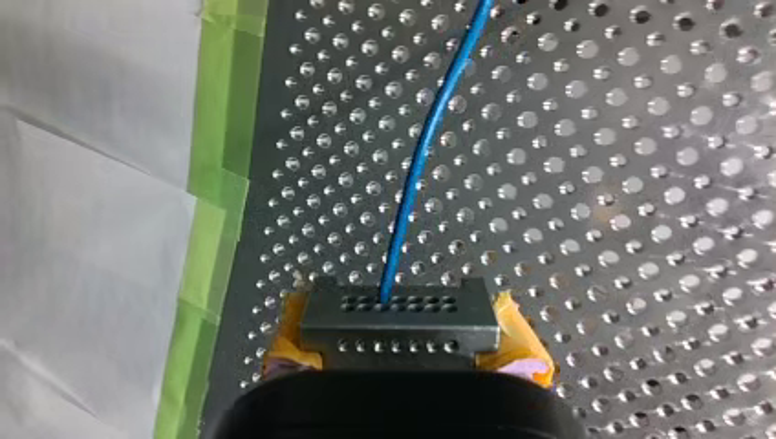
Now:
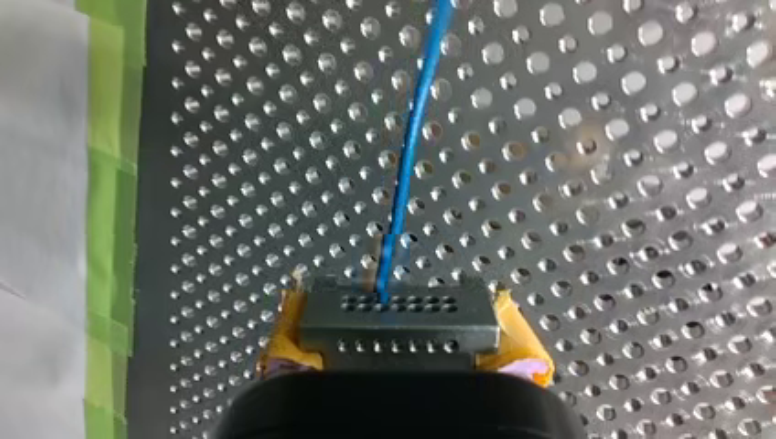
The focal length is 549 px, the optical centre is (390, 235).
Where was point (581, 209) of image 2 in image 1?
[595, 399]
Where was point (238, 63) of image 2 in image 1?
[318, 250]
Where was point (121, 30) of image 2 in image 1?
[225, 214]
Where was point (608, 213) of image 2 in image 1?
[617, 404]
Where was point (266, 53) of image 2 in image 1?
[341, 246]
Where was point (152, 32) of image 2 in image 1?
[250, 219]
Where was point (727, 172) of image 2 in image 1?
[713, 384]
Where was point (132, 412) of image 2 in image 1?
out of view
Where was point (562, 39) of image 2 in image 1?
[579, 267]
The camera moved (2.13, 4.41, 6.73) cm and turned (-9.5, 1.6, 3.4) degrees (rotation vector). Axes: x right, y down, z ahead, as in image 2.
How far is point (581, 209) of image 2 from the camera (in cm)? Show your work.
In image 1: (595, 399)
Lens distortion: small
Without the rotation = (595, 399) rotated by (9.5, -1.6, -3.4) degrees = (578, 291)
Shift in y = 291 - 209 = 82 px
Pixels from centre = 291 - 235 = 56 px
Depth = (focal length × move down - pixels from centre × move ahead) / shift = (549 × 4.41 - 56 × 6.73) / 82 = (2421.09 - 376.88) / 82 = 2044.21 / 82 = 24.9 cm
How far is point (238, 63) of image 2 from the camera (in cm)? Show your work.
In image 1: (318, 250)
Lens distortion: small
Without the rotation = (318, 250) rotated by (9.5, -1.6, -3.4) degrees = (300, 163)
Shift in y = 163 - 63 = 100 px
Pixels from centre = 163 - 235 = -72 px
Depth = (focal length × move down - pixels from centre × move ahead) / shift = (549 × 4.41 - (-72) × 6.73) / 100 = (2421.09 - (-484.56)) / 100 = 2905.65 / 100 = 29.1 cm
